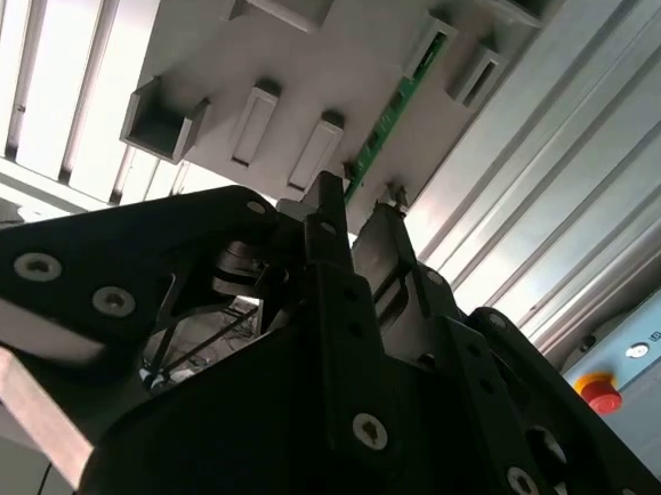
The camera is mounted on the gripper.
Q: So how far away from us is the plate at pixel (348, 33) in this picture? Report lengths in centimetres. A rough figure will do. Digits only.
A: 27
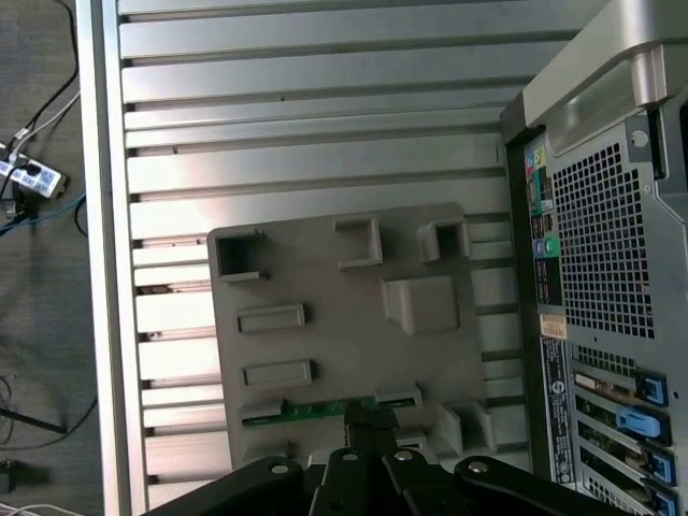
Q: So how far away from us is the point at (260, 175) in this picture? Report lengths in centimetres. A rough figure will do. Digits only.
A: 37
